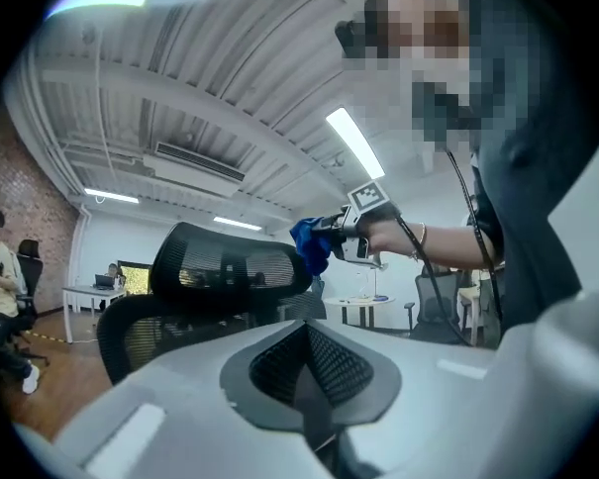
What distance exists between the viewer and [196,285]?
9.08 inches

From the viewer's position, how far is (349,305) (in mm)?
1555

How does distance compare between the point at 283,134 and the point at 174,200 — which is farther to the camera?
the point at 174,200

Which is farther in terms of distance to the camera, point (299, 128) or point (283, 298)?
point (299, 128)

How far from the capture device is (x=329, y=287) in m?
3.156

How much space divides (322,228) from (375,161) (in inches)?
68.97

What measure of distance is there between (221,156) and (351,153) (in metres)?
2.123

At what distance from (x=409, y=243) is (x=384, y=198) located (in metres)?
0.092

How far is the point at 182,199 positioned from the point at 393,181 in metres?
4.667

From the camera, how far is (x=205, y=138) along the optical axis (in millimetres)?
1729

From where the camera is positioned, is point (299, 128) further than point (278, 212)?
No

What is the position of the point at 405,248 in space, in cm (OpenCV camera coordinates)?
(18.9, 1.6, 23.5)

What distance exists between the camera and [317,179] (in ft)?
7.825

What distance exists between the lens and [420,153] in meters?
1.963

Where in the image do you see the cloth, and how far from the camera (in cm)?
(311, 245), 34.0 cm

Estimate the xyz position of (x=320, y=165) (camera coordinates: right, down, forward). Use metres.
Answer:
(0.353, -1.264, 2.413)

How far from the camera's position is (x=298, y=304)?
1.271 feet

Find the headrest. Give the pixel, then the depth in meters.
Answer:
(228, 267), 0.288 meters

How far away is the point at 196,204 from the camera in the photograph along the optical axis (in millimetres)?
3442
